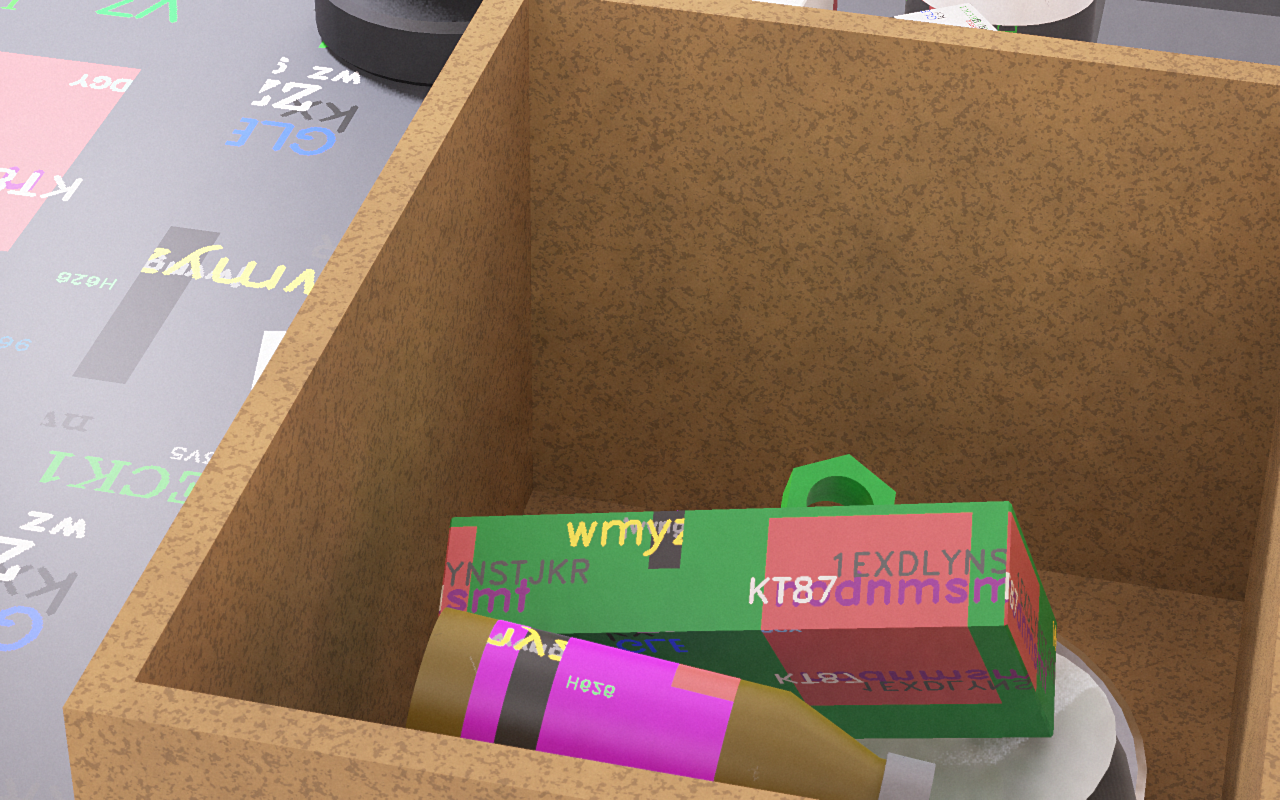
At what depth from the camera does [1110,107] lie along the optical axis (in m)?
1.006

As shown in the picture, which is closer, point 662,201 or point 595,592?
point 595,592

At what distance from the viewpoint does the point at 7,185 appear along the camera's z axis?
52.87 inches

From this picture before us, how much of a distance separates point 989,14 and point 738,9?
17.3cm

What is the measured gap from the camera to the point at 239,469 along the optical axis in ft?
2.652

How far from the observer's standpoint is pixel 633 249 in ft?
3.557

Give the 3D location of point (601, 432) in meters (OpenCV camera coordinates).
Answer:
(-0.015, 0.012, 1.136)

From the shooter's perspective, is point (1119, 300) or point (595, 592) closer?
point (595, 592)

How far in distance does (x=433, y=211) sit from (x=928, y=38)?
0.184 meters

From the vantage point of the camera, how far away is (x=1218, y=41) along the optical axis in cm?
146.8

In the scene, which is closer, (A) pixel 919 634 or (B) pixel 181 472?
(A) pixel 919 634

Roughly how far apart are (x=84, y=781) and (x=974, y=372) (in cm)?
43.8

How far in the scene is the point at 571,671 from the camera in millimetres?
797

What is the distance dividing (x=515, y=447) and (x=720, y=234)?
0.117 m

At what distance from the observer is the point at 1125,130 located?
1.010 metres

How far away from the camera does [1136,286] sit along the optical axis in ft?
3.424

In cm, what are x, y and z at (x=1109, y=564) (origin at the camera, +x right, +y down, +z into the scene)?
(17.5, 6.1, 111.5)
